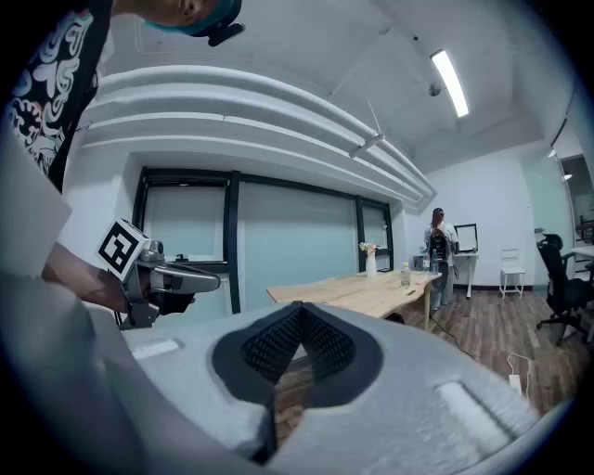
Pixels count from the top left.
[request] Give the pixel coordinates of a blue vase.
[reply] I'd need a view that shows the blue vase, and this one doesn't.
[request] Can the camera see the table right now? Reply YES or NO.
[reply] YES
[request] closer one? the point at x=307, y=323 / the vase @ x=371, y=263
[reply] the point at x=307, y=323
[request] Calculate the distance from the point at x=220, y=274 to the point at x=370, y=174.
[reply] 2.32 m
